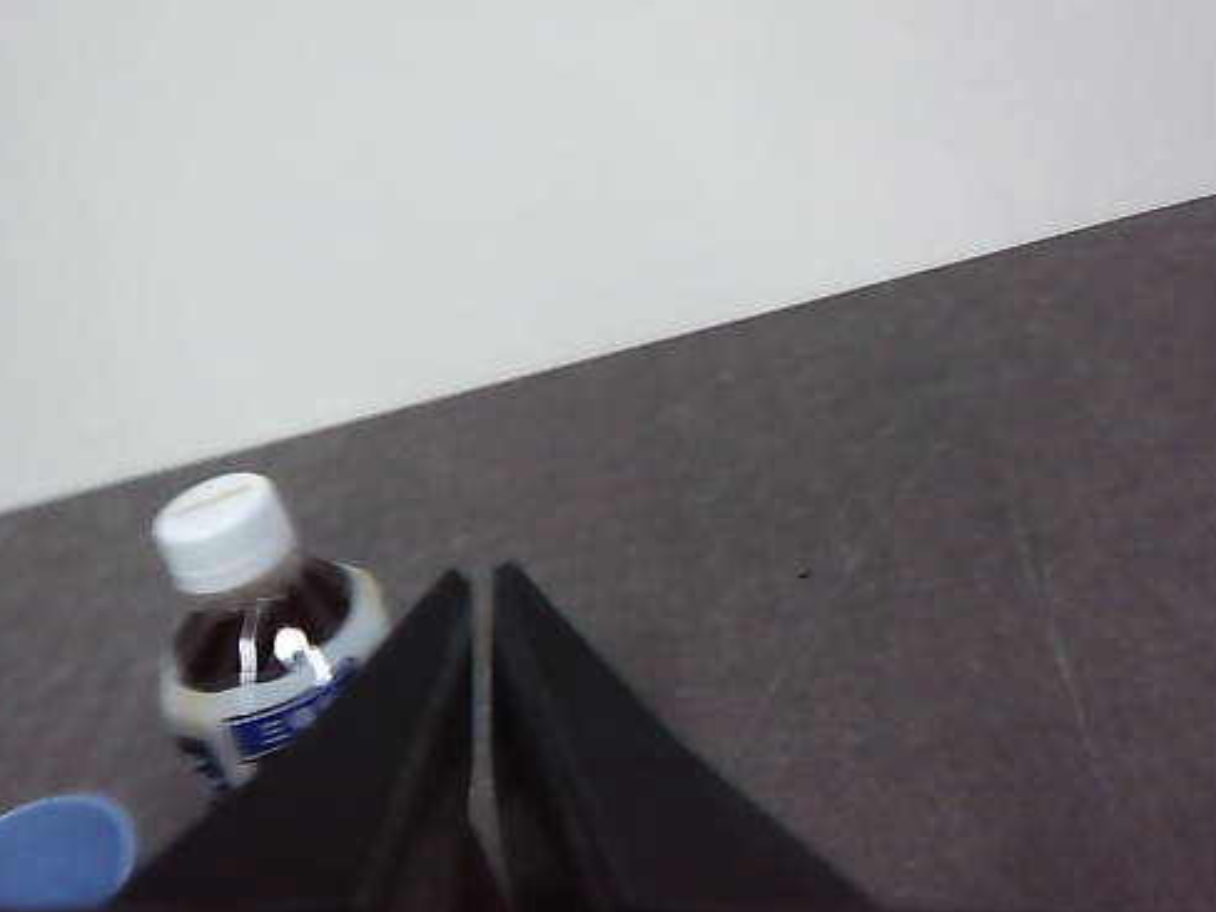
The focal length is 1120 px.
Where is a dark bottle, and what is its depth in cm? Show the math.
Location: (252, 641)
Edges: (159, 698), (300, 547)
Size in pixels = sqrt((300 - 159)**2 + (698 - 547)**2) = 207 px
Real size ~ 4.9 cm
Distance from the camera = focal length * real size / size in pixels = 1120 * 4.9 / 207 = 26.5 cm
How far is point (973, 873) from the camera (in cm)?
35.7
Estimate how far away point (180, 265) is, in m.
0.747
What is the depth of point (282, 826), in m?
0.074
